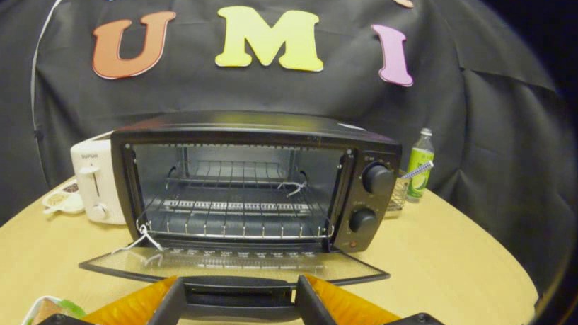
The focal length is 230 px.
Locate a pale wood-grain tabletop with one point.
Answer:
(442, 253)

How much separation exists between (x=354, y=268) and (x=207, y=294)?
231 mm

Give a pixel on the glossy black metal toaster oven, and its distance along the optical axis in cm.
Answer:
(252, 128), 22.4 cm

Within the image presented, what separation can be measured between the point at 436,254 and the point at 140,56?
98.5cm

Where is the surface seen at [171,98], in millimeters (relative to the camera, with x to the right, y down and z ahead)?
(-347, -244, 631)

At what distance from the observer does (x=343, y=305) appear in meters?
0.10

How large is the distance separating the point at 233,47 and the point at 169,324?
77.7 centimetres

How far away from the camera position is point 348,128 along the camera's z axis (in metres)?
0.31

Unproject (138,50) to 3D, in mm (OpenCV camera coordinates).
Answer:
(-460, -462, 568)

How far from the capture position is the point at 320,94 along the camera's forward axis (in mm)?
722

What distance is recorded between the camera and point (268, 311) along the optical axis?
4.79 inches

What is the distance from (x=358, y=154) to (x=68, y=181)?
27.44 inches

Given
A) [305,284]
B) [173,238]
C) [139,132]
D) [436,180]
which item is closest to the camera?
[305,284]

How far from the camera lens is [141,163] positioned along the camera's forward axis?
0.23 meters

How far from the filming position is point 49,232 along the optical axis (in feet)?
0.74

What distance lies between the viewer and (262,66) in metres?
0.67

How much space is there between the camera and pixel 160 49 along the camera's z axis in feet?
1.93

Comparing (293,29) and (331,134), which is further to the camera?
(293,29)

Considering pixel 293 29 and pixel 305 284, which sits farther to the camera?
pixel 293 29
